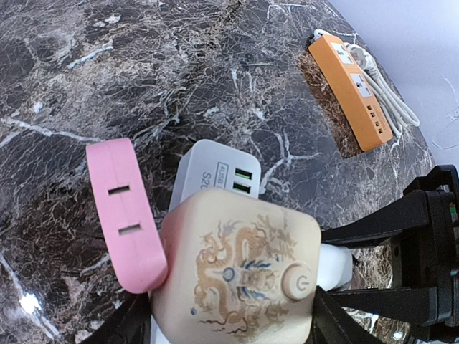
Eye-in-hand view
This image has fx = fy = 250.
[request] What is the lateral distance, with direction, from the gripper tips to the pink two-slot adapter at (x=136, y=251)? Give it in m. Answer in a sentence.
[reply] Taken left-right from the claw, the pink two-slot adapter at (x=136, y=251) is located 0.028 meters left.
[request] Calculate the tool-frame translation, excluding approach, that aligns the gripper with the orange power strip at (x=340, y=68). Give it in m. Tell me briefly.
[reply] Move the gripper 0.140 meters right and 0.098 meters up.
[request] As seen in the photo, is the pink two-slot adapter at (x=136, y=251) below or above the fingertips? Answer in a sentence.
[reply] In the photo, the pink two-slot adapter at (x=136, y=251) is above the fingertips.
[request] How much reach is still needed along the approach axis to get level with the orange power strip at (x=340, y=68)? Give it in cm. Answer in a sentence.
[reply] Ignoring sideways offset, the orange power strip at (x=340, y=68) is ahead of the fingertips along the approach axis by 22.9 centimeters.
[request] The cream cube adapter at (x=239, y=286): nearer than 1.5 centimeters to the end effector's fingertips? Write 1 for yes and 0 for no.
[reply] 0
